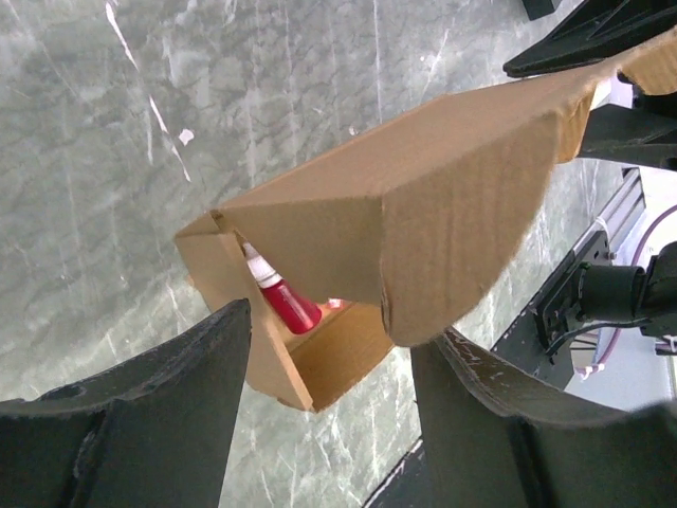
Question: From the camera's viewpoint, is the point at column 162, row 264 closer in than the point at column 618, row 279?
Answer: yes

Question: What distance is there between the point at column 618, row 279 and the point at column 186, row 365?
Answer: I'd say 49.7 centimetres.

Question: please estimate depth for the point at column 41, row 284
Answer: Somewhere near 18.5 centimetres.

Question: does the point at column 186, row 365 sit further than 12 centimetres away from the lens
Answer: no

